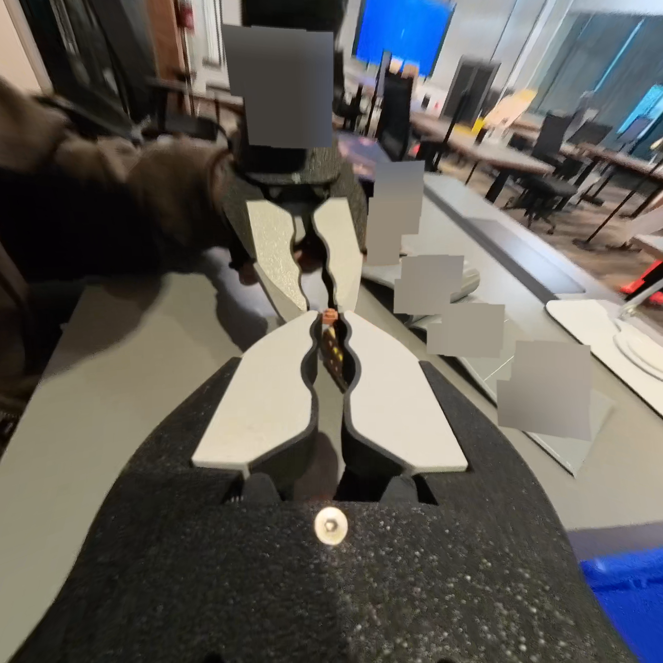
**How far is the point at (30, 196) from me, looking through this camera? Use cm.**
approx. 22.9 cm

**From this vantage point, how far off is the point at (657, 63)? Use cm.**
approx. 405.0 cm

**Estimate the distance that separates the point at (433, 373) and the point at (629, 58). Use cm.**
approx. 747.7 cm

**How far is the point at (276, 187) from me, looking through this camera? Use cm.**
approx. 17.9 cm

